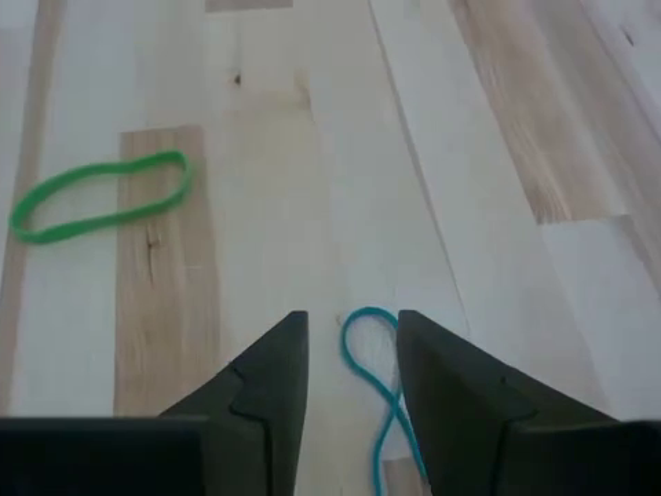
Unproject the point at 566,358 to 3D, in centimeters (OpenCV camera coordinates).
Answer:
(9.0, 4.3, 17.4)

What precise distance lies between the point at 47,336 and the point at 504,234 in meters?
0.187

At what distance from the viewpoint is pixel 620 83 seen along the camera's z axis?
0.237 m

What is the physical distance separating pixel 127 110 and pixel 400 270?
0.476 ft

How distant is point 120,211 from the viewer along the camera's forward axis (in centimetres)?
18.4

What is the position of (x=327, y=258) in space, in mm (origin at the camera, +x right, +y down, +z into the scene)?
(-2, 4, 183)

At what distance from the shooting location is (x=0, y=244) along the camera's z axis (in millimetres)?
174

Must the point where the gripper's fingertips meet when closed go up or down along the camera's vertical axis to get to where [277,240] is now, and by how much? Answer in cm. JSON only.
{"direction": "up", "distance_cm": 2.2}

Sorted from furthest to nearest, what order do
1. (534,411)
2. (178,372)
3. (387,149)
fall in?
(387,149), (178,372), (534,411)

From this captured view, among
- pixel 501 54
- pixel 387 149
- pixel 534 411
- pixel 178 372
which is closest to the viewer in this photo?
pixel 534 411

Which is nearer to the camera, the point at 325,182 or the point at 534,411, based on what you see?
the point at 534,411

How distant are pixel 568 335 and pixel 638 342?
0.028m

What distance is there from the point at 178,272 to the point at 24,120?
10.8cm

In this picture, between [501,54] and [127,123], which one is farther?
[501,54]

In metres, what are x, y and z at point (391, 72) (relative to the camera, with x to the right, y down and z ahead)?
(0.031, -0.089, 0.228)

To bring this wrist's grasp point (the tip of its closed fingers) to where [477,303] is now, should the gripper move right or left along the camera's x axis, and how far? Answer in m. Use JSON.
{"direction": "right", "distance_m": 0.052}

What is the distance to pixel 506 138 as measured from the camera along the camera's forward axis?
216 millimetres

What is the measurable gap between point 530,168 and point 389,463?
14.3 centimetres

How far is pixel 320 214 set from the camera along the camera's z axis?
19.1cm

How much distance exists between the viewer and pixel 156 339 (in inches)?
6.46

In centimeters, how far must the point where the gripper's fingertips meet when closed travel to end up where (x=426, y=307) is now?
7.6

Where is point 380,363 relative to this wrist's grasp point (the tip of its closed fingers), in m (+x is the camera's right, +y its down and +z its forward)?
(0.013, 0.024, 0.058)

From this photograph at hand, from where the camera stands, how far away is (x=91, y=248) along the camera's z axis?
0.176m

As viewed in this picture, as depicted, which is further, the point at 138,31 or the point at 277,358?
the point at 138,31

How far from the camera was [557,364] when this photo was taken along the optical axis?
17.3 centimetres

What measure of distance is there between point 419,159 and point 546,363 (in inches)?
3.94

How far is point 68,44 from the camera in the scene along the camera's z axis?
0.219 metres
